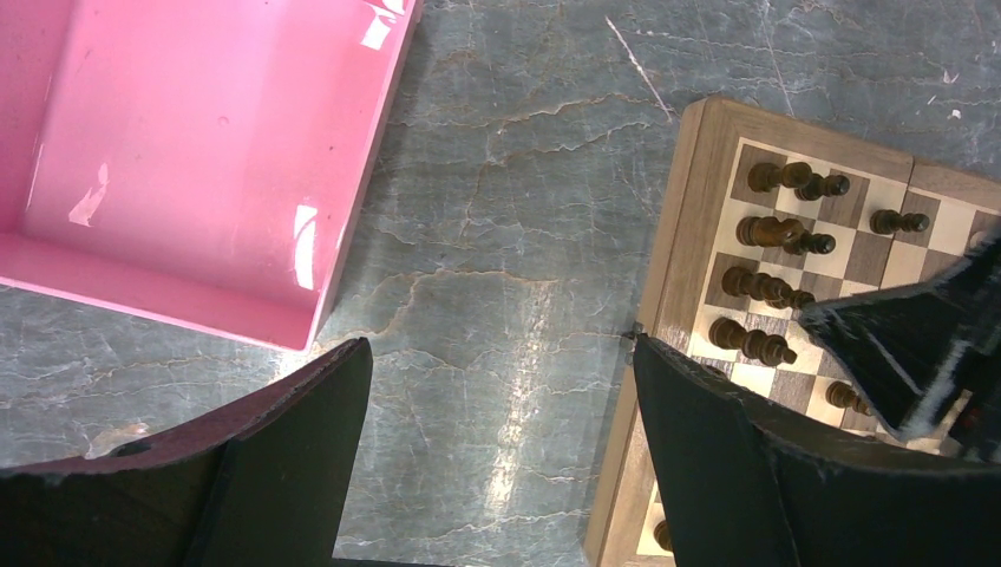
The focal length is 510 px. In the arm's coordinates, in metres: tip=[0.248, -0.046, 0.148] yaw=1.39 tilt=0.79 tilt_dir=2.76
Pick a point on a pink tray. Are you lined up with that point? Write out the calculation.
Pink tray: at (192, 109)
Going straight down, the gripper lands at: (452, 291)
Gap right in the image ≈ -0.124 m
Gap up in the image ≈ 0.092 m
Image right, in the arm's axes = (cos(yaw), sin(yaw)) = (cos(1.39), sin(1.39)) = (0.180, 0.984)
Image up, in the arm's axes = (-sin(yaw), cos(yaw)) = (-0.984, 0.180)
Move = gap right × image right + gap up × image up = -0.124 × (0.180, 0.984) + 0.092 × (-0.984, 0.180) = (-0.113, -0.105) m
New position = tip + move = (0.248, -0.046) + (-0.113, -0.105) = (0.135, -0.151) m
Distance to move = √((-0.113)² + (-0.105)²) = 0.154 m
Lined up (within 0.02 m)? 0.154 ≥ 0.02, so no
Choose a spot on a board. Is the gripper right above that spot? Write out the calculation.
Board: at (734, 136)
Going straight down, the gripper lands at: (452, 291)
Gap right in the image ≈ 0.153 m
Gap up in the image ≈ 0.086 m
Image right, in the arm's axes = (cos(yaw), sin(yaw)) = (cos(1.39), sin(1.39)) = (0.180, 0.984)
Image up, in the arm's axes = (-sin(yaw), cos(yaw)) = (-0.984, 0.180)
Move = gap right × image right + gap up × image up = 0.153 × (0.180, 0.984) + 0.086 × (-0.984, 0.180) = (-0.057, 0.166) m
New position = tip + move = (0.248, -0.046) + (-0.057, 0.166) = (0.191, 0.120) m
Distance to move = √((-0.057)² + 0.166²) = 0.176 m
Lined up (within 0.02 m)? 0.176 ≥ 0.02, so no
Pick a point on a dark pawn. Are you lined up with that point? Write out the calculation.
Dark pawn: at (888, 221)
Going straight down, the gripper lands at: (452, 291)
Gap right in the image ≈ 0.253 m
Gap up in the image ≈ 0.041 m
Image right, in the arm's axes = (cos(yaw), sin(yaw)) = (cos(1.39), sin(1.39)) = (0.180, 0.984)
Image up, in the arm's axes = (-sin(yaw), cos(yaw)) = (-0.984, 0.180)
Move = gap right × image right + gap up × image up = 0.253 × (0.180, 0.984) + 0.041 × (-0.984, 0.180) = (0.005, 0.256) m
New position = tip + move = (0.248, -0.046) + (0.005, 0.256) = (0.253, 0.210) m
Distance to move = √(0.005² + 0.256²) = 0.256 m
Lined up (within 0.02 m)? 0.256 ≥ 0.02, so no
